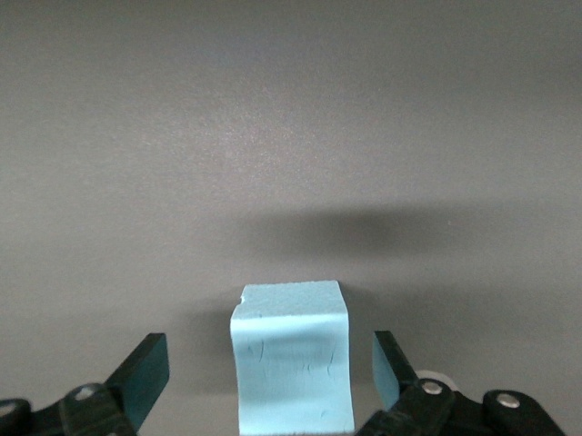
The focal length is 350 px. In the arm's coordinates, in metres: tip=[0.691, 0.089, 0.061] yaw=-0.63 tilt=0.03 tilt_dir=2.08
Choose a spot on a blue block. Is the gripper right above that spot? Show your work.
Blue block: pixel (291, 364)
Spot straight below the gripper: (271, 355)
Gap right in the image: about 0.009 m
Gap up in the image: about -0.004 m
Image right, in the arm's axes = (cos(yaw), sin(yaw)) = (cos(-0.63), sin(-0.63)) = (0.808, -0.589)
Image up, in the arm's axes = (-sin(yaw), cos(yaw)) = (0.589, 0.808)
Move = gap right * image right + gap up * image up = 0.009 * (0.808, -0.589) + (-0.004) * (0.589, 0.808) = (0.005, -0.009) m
Goal = tip + move = (0.691, 0.089) + (0.005, -0.009) = (0.696, 0.080) m
Length of the move = sqrt(0.005^2 + (-0.009)^2) = 0.010 m
Lined up (within 0.02 m)? 0.010 < 0.02, so yes
